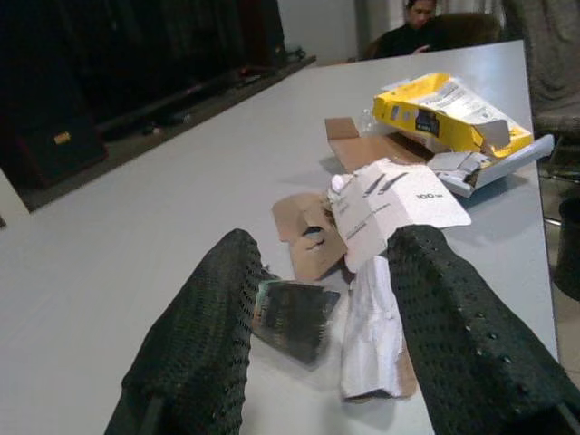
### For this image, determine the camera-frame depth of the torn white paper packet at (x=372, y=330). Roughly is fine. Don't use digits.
Two hundred twenty-five millimetres.

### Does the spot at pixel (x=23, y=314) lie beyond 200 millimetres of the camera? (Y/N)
Y.

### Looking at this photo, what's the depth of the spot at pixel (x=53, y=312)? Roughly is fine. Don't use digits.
Three hundred forty millimetres.

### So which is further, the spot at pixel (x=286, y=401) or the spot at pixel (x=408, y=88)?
The spot at pixel (x=408, y=88).

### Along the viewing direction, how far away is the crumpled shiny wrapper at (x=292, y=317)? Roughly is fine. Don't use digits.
Two hundred thirty-four millimetres.

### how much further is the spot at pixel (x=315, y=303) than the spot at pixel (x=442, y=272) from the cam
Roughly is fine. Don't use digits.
One hundred fifty-eight millimetres.

